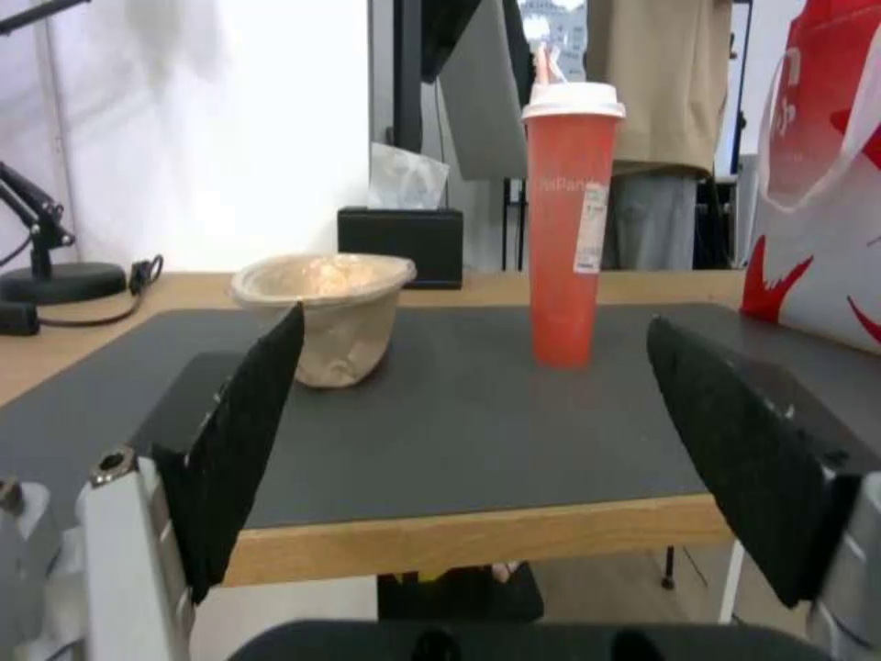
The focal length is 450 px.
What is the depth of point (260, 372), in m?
0.103
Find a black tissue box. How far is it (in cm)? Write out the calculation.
Pixel: (427, 237)
Edge pixels: (338, 247), (462, 249)
Size in pixels = √((462 - 338)² + (249 - 247)²) = 124 px
True size ≈ 19.2 cm
Depth = focal length × true size / size in pixels = 450 × 19.2 / 124 = 69.7 cm
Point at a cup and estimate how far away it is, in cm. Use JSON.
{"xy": [570, 117], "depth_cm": 36.6}
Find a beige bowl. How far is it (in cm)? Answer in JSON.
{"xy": [347, 292], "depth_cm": 31.7}
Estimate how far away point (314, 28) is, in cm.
77.6
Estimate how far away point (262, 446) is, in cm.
10.5
